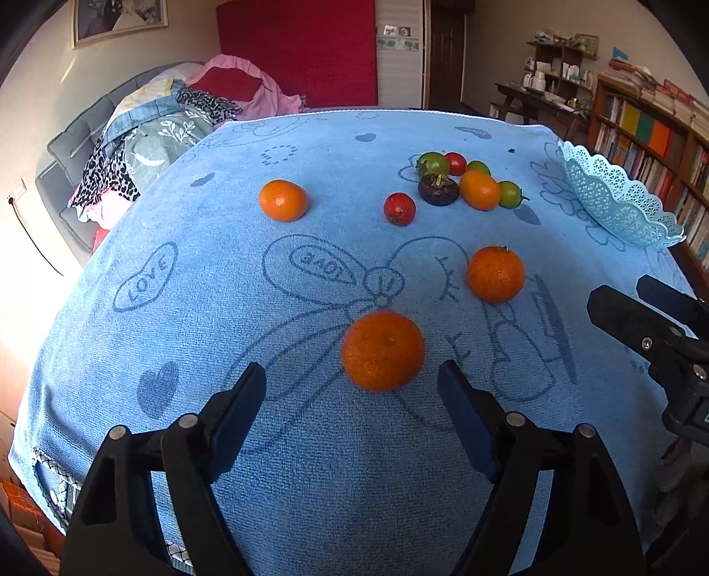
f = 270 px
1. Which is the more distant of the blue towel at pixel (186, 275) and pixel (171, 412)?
The blue towel at pixel (186, 275) is further away.
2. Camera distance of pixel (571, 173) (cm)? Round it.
Pixel (571, 173) sits about 21 cm away.
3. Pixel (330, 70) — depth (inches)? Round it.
Somewhere near 86 in.
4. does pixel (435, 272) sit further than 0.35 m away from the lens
no
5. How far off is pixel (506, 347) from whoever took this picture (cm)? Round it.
Approximately 14 cm.
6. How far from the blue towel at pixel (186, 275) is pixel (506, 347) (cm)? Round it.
That's roughly 23 cm.
